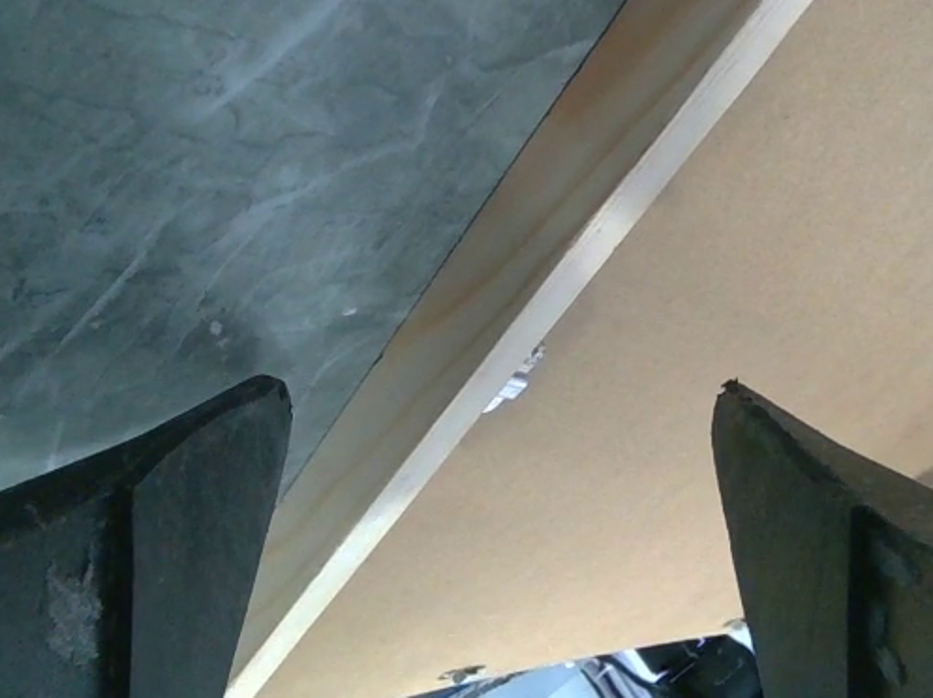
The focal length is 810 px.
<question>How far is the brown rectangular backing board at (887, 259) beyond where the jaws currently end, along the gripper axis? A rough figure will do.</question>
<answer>0.08m</answer>
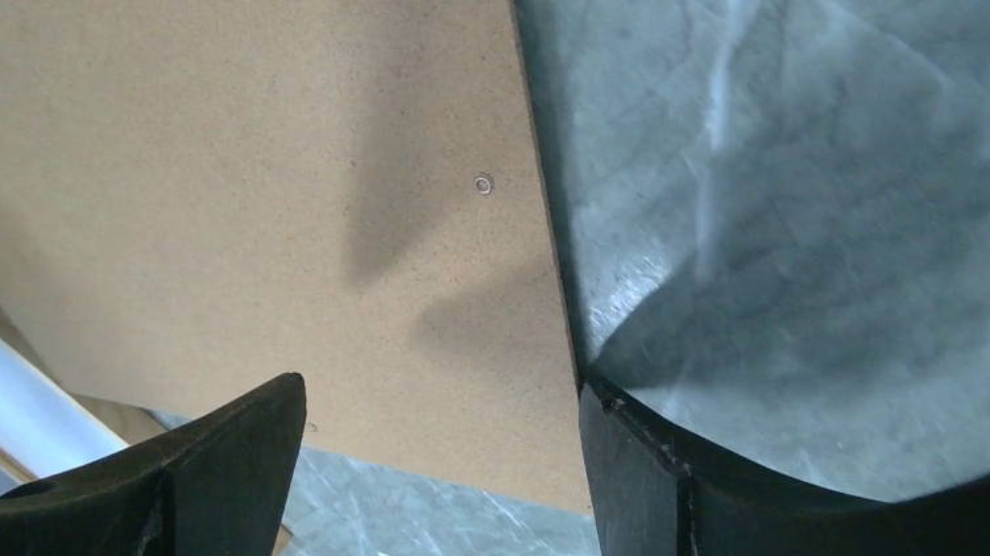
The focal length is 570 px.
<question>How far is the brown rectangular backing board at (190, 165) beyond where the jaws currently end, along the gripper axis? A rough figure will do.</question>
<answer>0.06m</answer>
